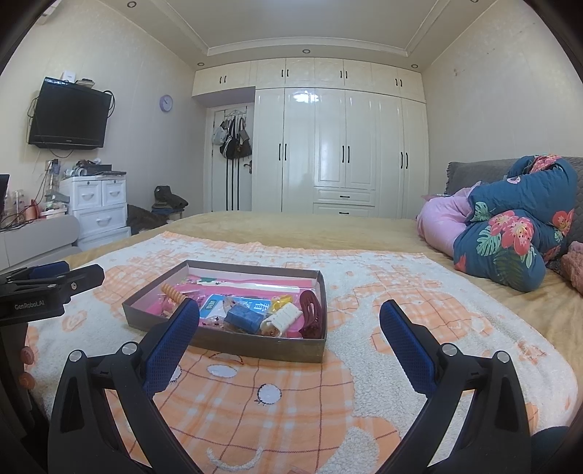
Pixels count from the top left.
how far away is the spot at pixel 233,130 from the camera in this shot
Give it in metres. Digits only. 3.10
Estimate the distance from the camera to the spot at pixel 386,96. Give it in metres. Digits only. 2.34
Would you say the spot at pixel 183,224 is behind the spot at pixel 163,334, depth-wise, from the camera's view? True or false? true
What's the range from the camera to the spot at pixel 457,238? Give it in metres. Digits only. 0.60
What's the range from the camera to the spot at pixel 298,187? Give it in metres. Digits only. 2.76
Is the spot at pixel 279,109 less than 2 meters from the camera? True or false? false
